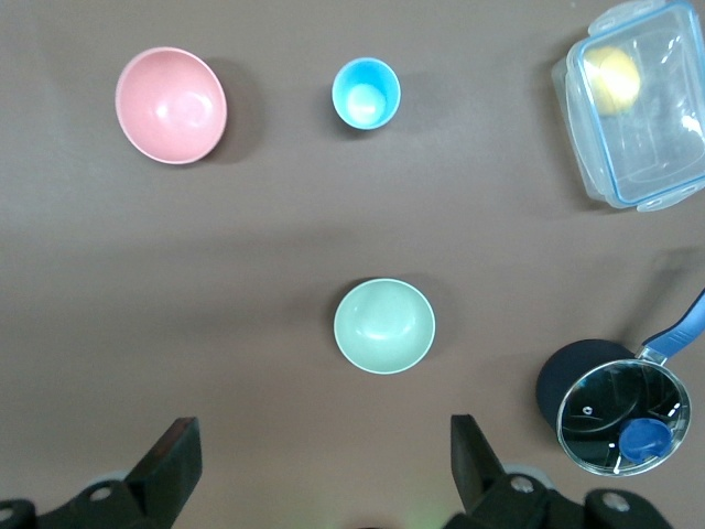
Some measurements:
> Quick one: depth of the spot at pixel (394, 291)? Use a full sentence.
The camera is separated from the spot at pixel (394, 291) by 604mm.
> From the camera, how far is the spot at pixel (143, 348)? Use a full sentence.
The photo places the spot at pixel (143, 348) at a depth of 639mm.
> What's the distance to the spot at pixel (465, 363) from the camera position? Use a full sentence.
From where the picture was taken, the spot at pixel (465, 363) is about 632mm away.
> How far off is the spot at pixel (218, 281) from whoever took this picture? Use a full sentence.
In this image, the depth of the spot at pixel (218, 281) is roughly 614mm.
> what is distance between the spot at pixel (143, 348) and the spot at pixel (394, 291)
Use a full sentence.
The distance separating the spot at pixel (143, 348) and the spot at pixel (394, 291) is roughly 387mm.
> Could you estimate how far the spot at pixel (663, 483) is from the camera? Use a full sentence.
The distance between the lens and the spot at pixel (663, 483) is 662mm.
